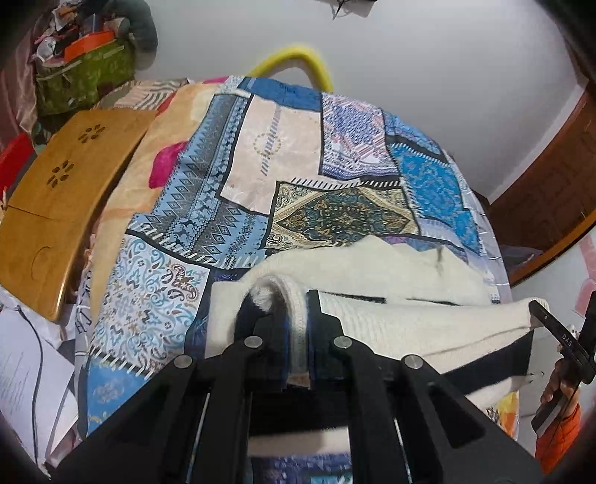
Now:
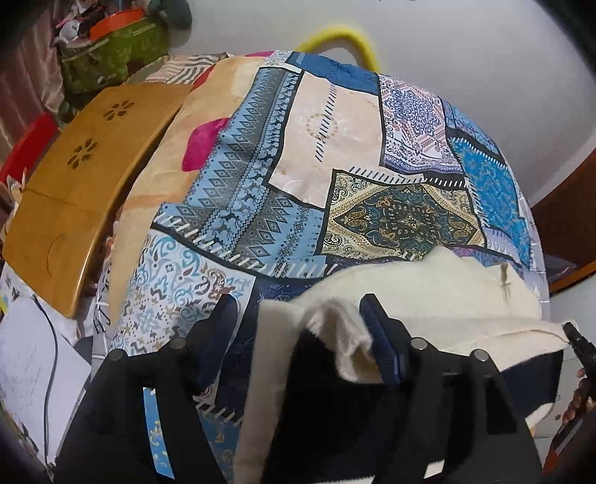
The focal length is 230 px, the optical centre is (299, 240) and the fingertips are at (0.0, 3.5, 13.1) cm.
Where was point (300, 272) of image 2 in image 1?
[245, 263]
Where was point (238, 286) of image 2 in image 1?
[196, 276]
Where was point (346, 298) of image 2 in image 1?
[276, 274]
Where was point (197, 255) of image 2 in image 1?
[163, 253]
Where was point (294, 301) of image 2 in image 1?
[236, 280]
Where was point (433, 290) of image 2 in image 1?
[358, 268]
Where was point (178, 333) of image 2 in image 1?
[148, 315]
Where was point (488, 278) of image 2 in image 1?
[419, 258]
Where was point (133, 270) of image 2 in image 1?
[111, 268]
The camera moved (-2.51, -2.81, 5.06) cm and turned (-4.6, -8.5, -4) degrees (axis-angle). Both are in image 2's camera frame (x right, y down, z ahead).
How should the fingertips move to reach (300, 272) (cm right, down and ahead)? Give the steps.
In image 1: (245, 263)
Lens distortion: small
With the camera's turn undone = (245, 263) rotated by (4.6, 8.5, 4) degrees = (279, 242)
Shift in y = 242 - 272 = -30 px
Pixels from centre = 242 - 240 = 2 px
Depth = (focal length * move down - pixels from centre * move ahead) / shift = (230 * (-2.81) - 2 * 5.06) / (-30) = (-646.3 - 10.12) / (-30) = -656.42 / (-30) = 21.9 cm
Right of the camera = (x - centre x) * depth / focal length = (300 - 299) * 21.9 / 230 = 0.1 cm
Down from the camera = (y - centre y) * depth / focal length = (272 - 240) * 21.9 / 230 = 3.0 cm
Offset = (right, down, depth) - fingertips = (0.1, 3.0, 21.9) - (0.0, 3.5, 13.1) = (0.1, -0.5, 8.8) cm
Between the fingers? no
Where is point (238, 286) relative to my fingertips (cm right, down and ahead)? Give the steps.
In image 1: (196, 276)
Lens distortion: small
With the camera's turn undone = (196, 276) rotated by (4.6, 8.5, 4) degrees = (234, 250)
Shift in y = 250 - 286 = -36 px
Pixels from centre = 250 - 240 = 10 px
Depth = (focal length * move down - pixels from centre * move ahead) / shift = (230 * (-2.81) - 10 * 5.06) / (-36) = (-646.3 - 50.6) / (-36) = -696.9 / (-36) = 19.4 cm
Right of the camera: about -5.3 cm
Down from the camera: about 4.1 cm
Offset = (right, down, depth) - fingertips = (-5.3, 4.1, 19.4) - (0.0, 3.5, 13.1) = (-5.3, 0.6, 6.3) cm
Between the fingers? no
